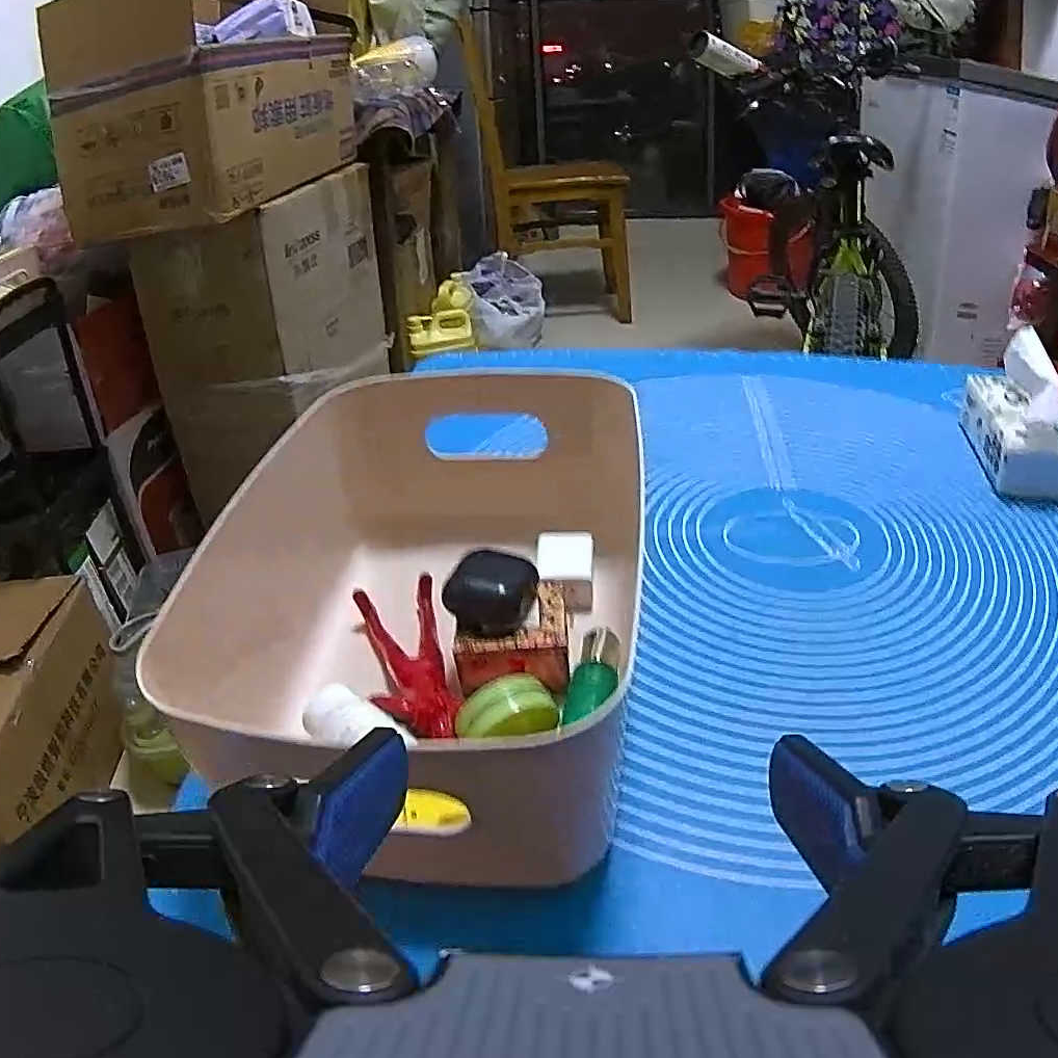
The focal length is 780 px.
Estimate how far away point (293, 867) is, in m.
0.074
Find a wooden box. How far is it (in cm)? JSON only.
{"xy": [514, 657], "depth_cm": 38.2}
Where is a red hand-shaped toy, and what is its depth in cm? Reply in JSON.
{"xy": [404, 667], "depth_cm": 40.7}
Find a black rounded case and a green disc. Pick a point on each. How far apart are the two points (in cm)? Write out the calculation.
Black rounded case: at (494, 591), depth ≈ 38.5 cm
Green disc: at (509, 711), depth ≈ 33.5 cm
Offset across the image ≈ 5.2 cm
Depth offset = 38.5 − 33.5 = 5.0 cm
Total distance = √(offset across the image² + depth offset²) = √(5.2² + 5.0²) = 7.2 cm
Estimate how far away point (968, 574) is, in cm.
48.3
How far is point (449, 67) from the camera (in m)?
1.647
